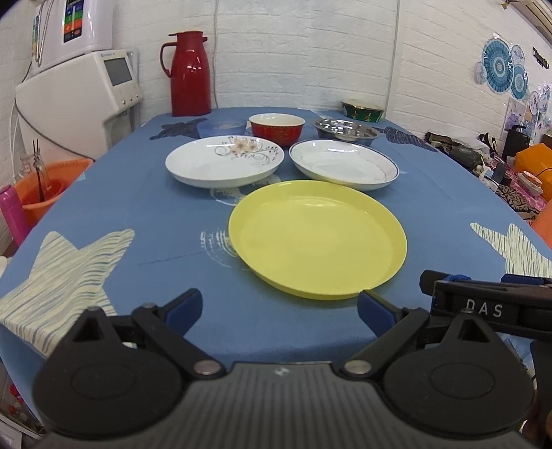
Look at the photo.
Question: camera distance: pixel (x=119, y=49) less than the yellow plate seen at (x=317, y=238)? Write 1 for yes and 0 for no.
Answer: 0

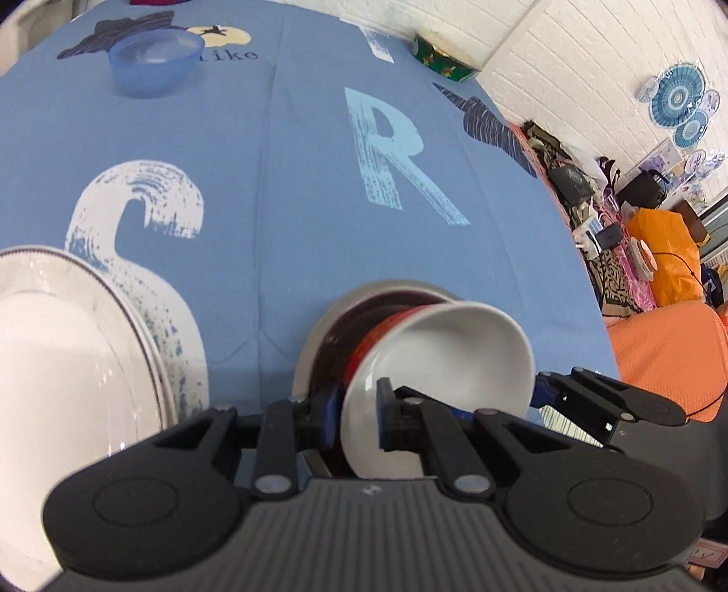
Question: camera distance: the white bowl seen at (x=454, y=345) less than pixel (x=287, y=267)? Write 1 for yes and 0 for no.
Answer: 1

